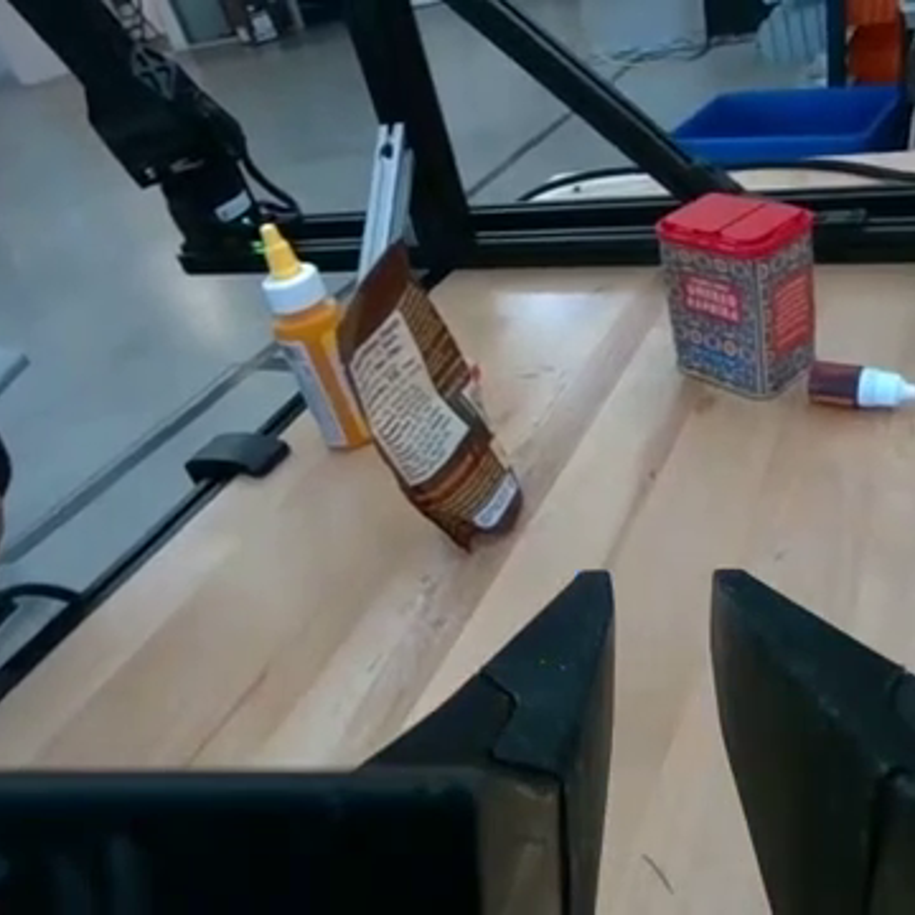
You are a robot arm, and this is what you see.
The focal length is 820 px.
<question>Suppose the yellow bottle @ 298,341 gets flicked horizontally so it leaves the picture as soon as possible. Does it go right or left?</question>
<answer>Left</answer>
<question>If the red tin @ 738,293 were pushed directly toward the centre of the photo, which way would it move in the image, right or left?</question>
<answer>Left</answer>
